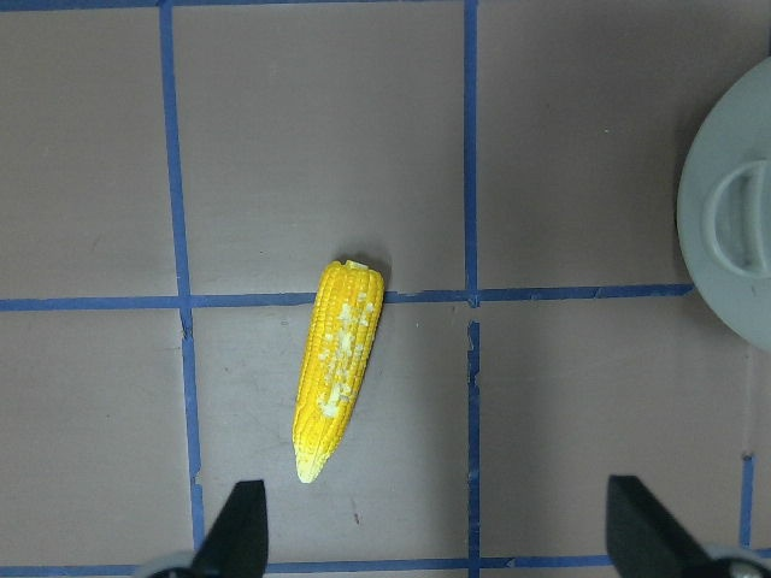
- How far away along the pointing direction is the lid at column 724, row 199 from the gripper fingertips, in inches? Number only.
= 8.1
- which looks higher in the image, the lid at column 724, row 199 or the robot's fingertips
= the lid at column 724, row 199
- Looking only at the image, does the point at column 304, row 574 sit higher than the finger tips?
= no
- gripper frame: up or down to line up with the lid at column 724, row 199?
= up
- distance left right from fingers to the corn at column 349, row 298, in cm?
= left by 4.4
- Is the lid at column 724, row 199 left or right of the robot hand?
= right
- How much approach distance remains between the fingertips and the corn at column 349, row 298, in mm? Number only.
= 261
